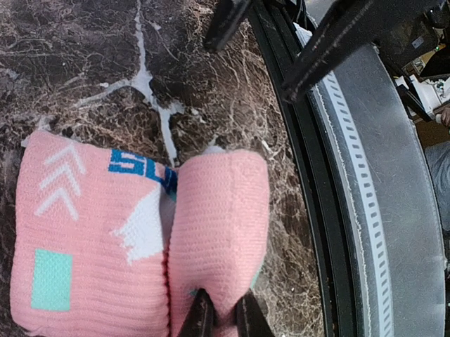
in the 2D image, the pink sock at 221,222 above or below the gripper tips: above
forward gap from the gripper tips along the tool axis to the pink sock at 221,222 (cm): 0.7
